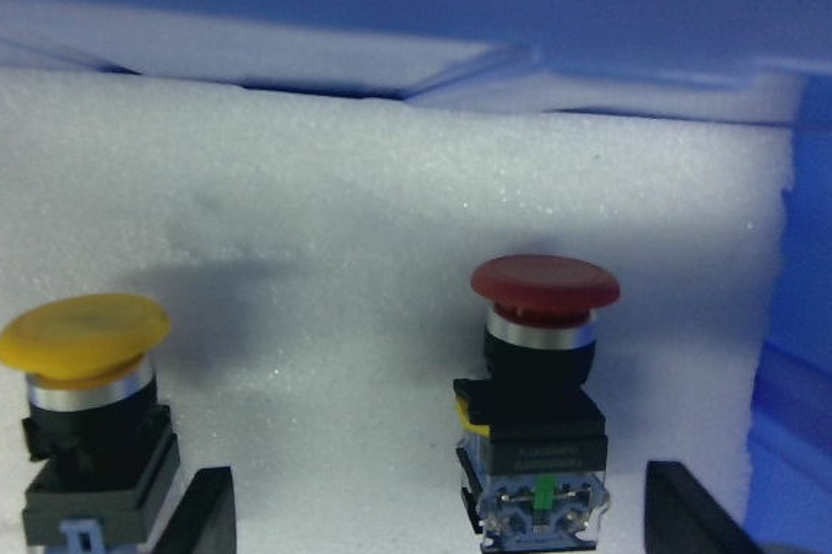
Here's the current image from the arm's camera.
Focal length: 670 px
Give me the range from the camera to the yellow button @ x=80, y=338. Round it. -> 0.16 m
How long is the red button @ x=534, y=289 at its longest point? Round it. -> 0.04 m
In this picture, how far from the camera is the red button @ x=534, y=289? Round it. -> 0.18 m
